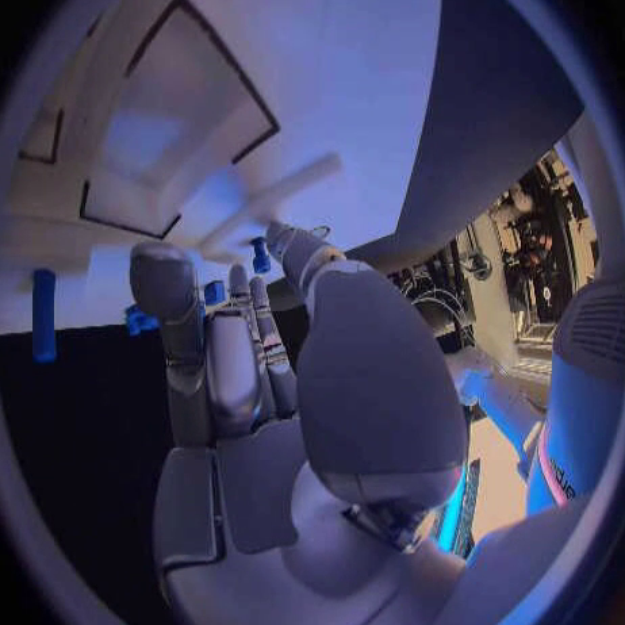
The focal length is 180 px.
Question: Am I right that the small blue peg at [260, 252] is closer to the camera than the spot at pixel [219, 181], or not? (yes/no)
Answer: No

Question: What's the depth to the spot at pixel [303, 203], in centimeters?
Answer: It's about 11.1 cm away.

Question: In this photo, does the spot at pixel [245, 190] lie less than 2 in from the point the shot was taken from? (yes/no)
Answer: No

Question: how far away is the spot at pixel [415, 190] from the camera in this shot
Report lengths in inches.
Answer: The spot at pixel [415, 190] sits about 5.4 in away.

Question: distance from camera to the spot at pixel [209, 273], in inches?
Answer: The camera is 6.3 in from the spot at pixel [209, 273].

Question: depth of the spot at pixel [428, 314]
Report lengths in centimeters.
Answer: It's roughly 127.6 cm from the lens.

